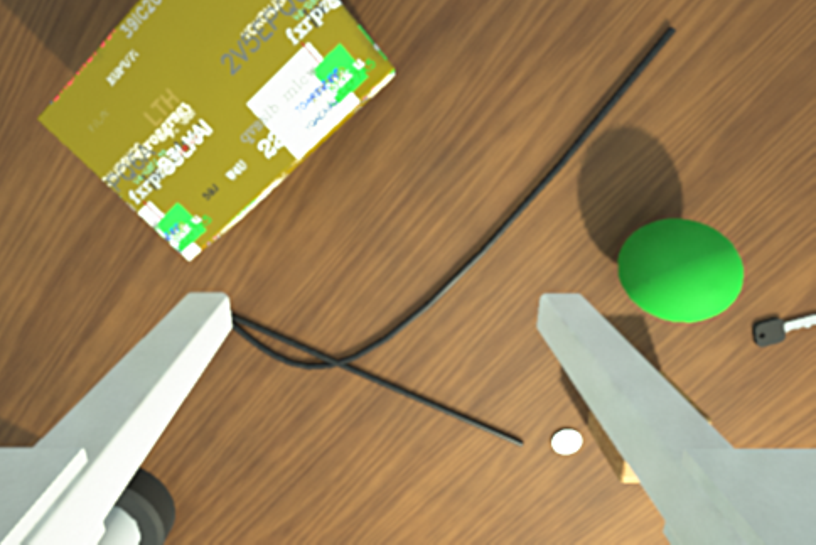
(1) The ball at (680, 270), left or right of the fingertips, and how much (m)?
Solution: Right by 0.147 metres.
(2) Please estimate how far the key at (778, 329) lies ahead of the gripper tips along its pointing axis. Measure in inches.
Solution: 4.5 inches.
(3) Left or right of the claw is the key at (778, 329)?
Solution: Right.
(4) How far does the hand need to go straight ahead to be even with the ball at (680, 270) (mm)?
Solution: 69 millimetres.
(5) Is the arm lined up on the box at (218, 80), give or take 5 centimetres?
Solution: No.
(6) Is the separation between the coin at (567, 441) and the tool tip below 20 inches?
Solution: Yes.
